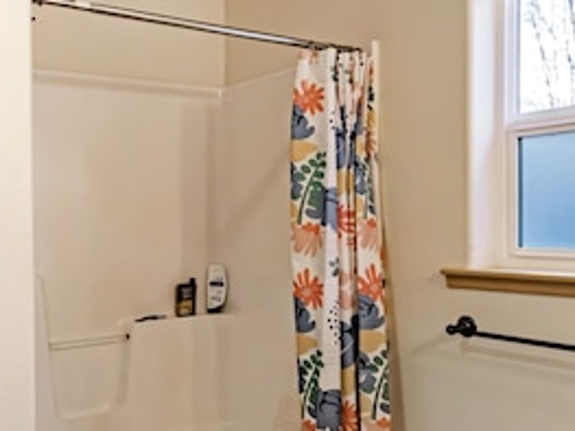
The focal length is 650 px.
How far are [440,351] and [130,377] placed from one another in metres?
1.18

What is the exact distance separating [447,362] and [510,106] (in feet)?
2.51

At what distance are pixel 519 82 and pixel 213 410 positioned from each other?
1.67m

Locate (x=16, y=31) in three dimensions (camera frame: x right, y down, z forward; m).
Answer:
(-0.55, -0.37, 1.28)

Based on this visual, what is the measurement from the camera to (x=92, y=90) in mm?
2510

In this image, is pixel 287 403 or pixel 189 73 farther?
pixel 189 73

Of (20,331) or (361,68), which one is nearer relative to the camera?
(20,331)

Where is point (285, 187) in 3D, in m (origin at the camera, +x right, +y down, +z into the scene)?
(-0.02, -0.10, 2.51)

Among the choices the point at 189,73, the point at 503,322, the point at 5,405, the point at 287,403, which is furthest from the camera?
the point at 189,73

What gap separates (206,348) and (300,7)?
139 centimetres

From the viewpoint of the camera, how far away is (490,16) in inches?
79.7

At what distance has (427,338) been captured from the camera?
206cm

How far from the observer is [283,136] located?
253 centimetres

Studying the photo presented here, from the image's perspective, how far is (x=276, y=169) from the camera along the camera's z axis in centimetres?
255

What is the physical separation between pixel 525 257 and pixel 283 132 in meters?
0.99

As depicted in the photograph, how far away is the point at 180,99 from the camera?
2.76m

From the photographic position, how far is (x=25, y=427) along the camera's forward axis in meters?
1.27

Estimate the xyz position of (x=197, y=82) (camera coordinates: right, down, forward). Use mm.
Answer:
(-408, -583, 2879)

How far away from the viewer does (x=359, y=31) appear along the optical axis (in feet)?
7.49

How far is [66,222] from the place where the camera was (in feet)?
7.96

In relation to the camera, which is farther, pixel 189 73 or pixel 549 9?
pixel 189 73

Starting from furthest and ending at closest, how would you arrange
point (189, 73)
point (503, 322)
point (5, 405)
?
1. point (189, 73)
2. point (503, 322)
3. point (5, 405)

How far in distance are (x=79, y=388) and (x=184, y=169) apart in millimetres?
1008
